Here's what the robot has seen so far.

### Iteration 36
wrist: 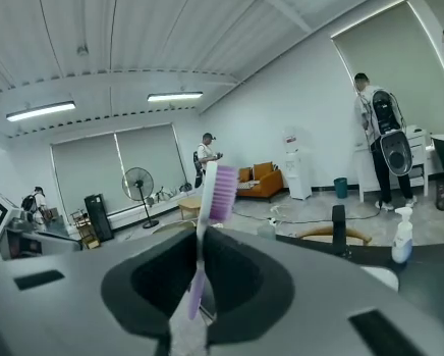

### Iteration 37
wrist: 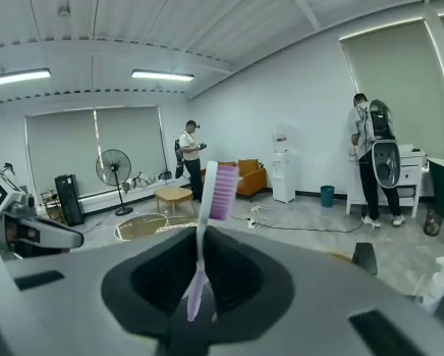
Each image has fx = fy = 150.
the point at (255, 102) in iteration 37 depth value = 2.87 meters
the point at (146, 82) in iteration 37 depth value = 2.81 meters
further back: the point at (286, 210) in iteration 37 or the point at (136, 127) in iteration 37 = The point at (136, 127) in iteration 37
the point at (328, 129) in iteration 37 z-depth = 2.14 meters
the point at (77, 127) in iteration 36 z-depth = 2.63 meters
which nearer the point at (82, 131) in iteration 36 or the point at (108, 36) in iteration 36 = The point at (108, 36) in iteration 36
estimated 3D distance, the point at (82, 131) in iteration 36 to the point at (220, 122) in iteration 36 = 3.73 meters
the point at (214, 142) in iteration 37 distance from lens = 3.99 meters
